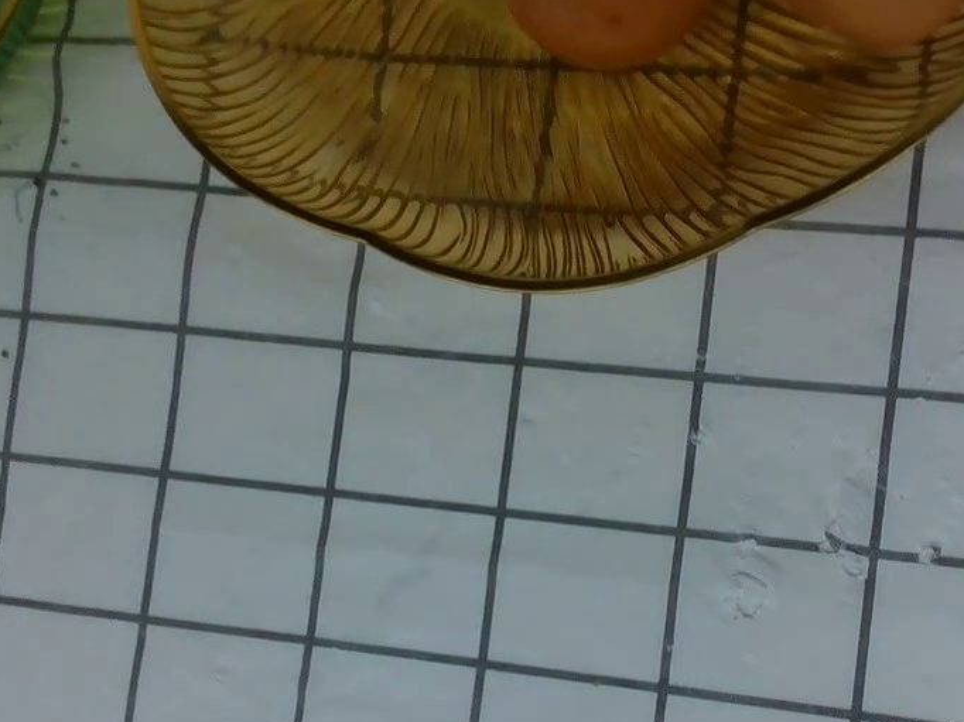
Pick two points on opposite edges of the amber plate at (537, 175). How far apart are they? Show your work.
Actual size ≈ 17.5 cm
Edge pixels: (192, 142), (916, 142)
Apparent size = 916 - 192 = 724 px
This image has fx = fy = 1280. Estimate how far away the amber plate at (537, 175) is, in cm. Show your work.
Depth = focal length · actual size / apparent size = 1280 · 17.5 / 724 = 30.9 cm
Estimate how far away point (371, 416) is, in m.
0.345
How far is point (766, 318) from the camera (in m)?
0.326
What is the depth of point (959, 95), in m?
0.283
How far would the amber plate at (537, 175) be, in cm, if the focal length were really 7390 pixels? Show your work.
Depth = focal length · actual size / apparent size = 7390 · 17.5 / 724 = 178.6 cm
